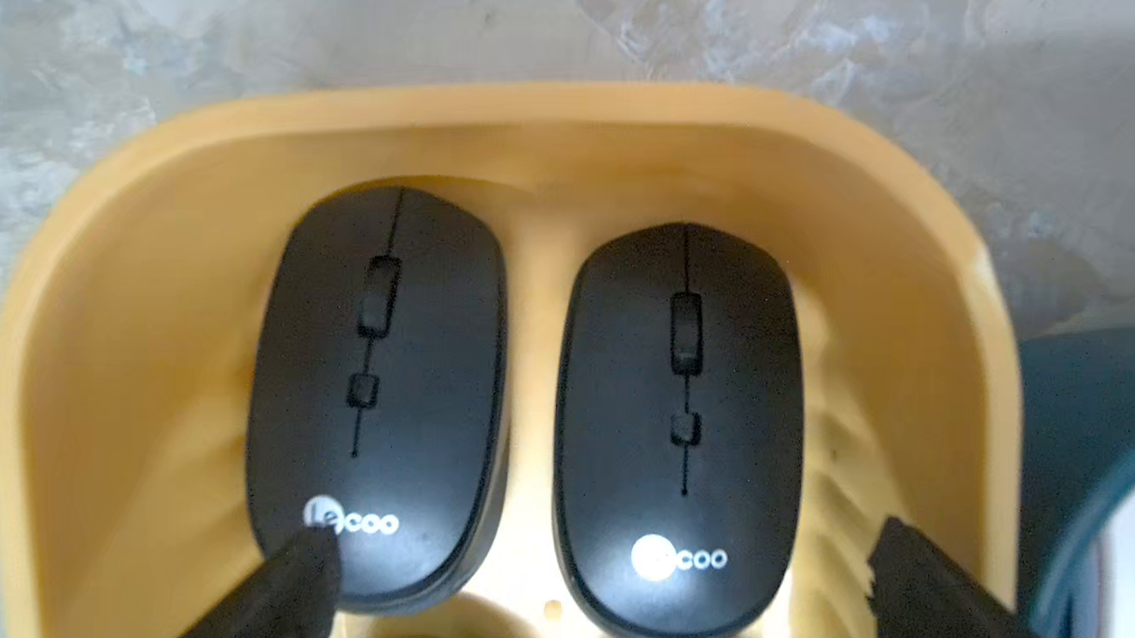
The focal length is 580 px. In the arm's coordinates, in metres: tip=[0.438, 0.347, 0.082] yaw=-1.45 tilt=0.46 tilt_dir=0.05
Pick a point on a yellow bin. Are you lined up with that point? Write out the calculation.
Yellow bin: at (177, 334)
Spot straight below the gripper: (603, 495)
Error right in the picture ~ -0.093 m
Error up in the picture ~ 0.032 m
Picture right, in the arm's axes = (cos(yaw), sin(yaw)) = (cos(-1.45), sin(-1.45)) = (0.121, -0.993)
Picture up, in the arm's axes = (-sin(yaw), cos(yaw)) = (0.993, 0.121)
Move = error right * picture right + error up * picture up = -0.093 * (0.121, -0.993) + 0.032 * (0.993, 0.121) = (0.021, 0.096) m
New position = tip + move = (0.438, 0.347) + (0.021, 0.096) = (0.459, 0.443) m
Length of the move = sqrt(0.021**2 + 0.096**2) = 0.098 m
Lined up (within 0.02 m)? 0.098 >= 0.02, so no
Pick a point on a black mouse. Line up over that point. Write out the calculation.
Black mouse: at (681, 398)
Spot straight below the gripper: (603, 495)
Error right in the picture ~ 0.017 m
Error up in the picture ~ 0.020 m
Picture right, in the arm's axes = (cos(yaw), sin(yaw)) = (cos(-1.45), sin(-1.45)) = (0.121, -0.993)
Picture up, in the arm's axes = (-sin(yaw), cos(yaw)) = (0.993, 0.121)
Move = error right * picture right + error up * picture up = 0.017 * (0.121, -0.993) + 0.020 * (0.993, 0.121) = (0.022, -0.014) m
New position = tip + move = (0.438, 0.347) + (0.022, -0.014) = (0.460, 0.333) m
Length of the move = sqrt(0.022**2 + (-0.014)**2) = 0.026 m
Lined up before moving (within 0.02 m)? 0.026 >= 0.02, so no
